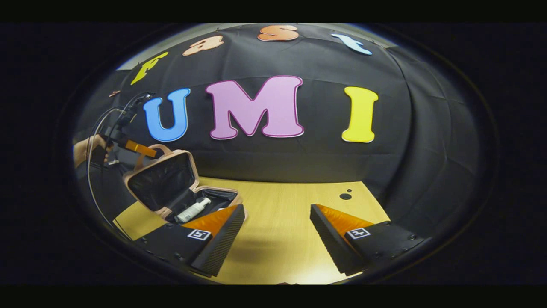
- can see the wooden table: yes
